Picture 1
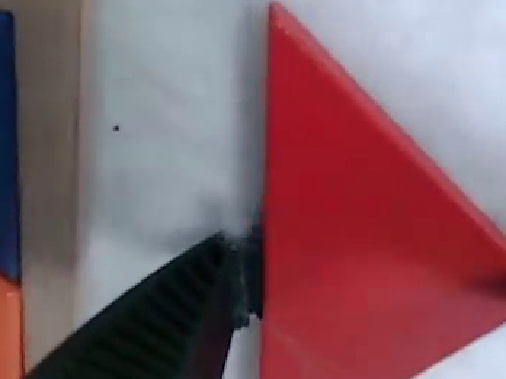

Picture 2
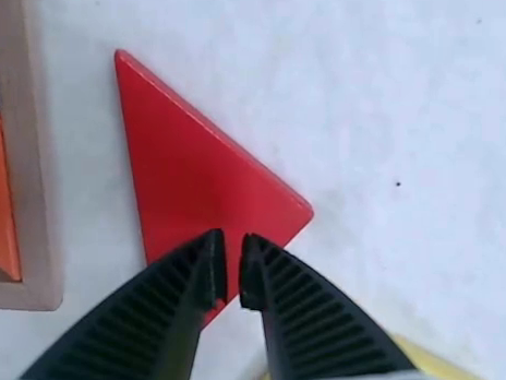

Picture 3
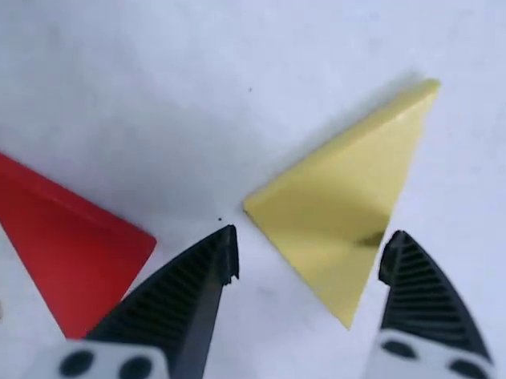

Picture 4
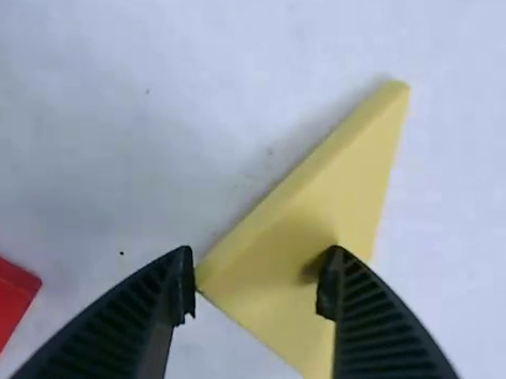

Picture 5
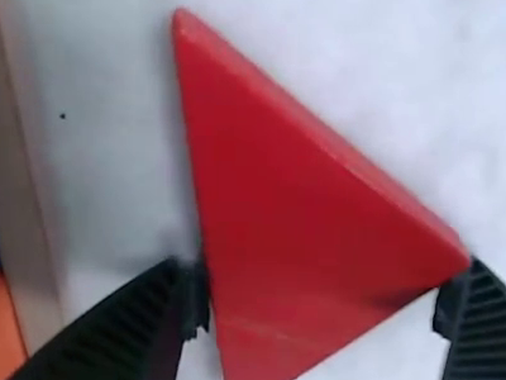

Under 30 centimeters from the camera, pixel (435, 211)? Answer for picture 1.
Yes.
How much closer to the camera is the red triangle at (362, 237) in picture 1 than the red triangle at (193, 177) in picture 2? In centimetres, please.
2.3 centimeters.
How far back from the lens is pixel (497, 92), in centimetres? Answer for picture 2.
13.3 centimeters.
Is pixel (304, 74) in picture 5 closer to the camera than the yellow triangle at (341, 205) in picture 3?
Yes.
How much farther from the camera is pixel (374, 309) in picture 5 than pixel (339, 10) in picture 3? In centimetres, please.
2.2 centimeters.
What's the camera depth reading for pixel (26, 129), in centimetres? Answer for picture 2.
12.9 centimeters.
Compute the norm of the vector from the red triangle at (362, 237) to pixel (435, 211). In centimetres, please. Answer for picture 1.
1.3 centimeters.
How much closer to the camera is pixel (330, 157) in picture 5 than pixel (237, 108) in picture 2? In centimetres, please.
3.3 centimeters.
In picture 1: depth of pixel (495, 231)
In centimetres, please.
11.0 centimeters.
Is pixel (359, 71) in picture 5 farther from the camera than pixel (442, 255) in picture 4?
No.
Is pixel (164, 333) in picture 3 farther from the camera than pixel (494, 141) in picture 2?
No.
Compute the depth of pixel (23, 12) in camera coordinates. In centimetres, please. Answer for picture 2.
12.6 centimeters.
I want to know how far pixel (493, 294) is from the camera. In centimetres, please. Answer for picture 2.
15.4 centimeters.
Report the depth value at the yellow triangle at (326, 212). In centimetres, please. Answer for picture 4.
12.3 centimeters.
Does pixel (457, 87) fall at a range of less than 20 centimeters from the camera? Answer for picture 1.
Yes.
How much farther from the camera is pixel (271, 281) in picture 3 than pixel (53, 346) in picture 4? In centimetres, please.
5.3 centimeters.
